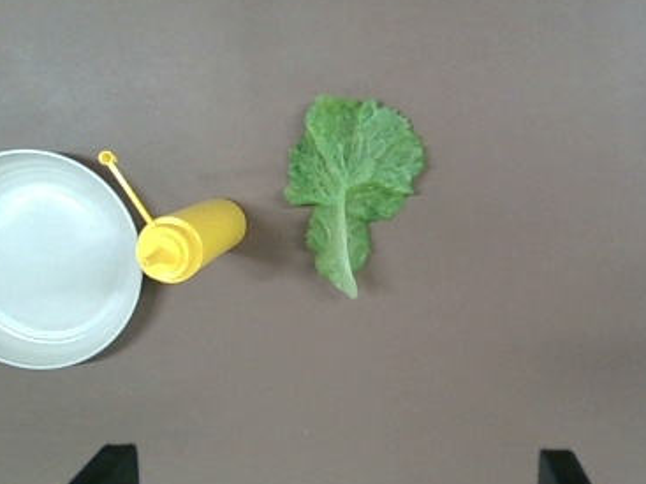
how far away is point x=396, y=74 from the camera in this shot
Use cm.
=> 59.0 cm or so.
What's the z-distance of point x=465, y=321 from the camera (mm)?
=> About 614 mm.
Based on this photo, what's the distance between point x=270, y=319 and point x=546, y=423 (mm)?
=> 273 mm
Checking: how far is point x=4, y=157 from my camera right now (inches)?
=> 24.6 in from the camera.
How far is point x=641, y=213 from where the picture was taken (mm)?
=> Close to 579 mm.
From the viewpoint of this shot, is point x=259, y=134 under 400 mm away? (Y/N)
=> N
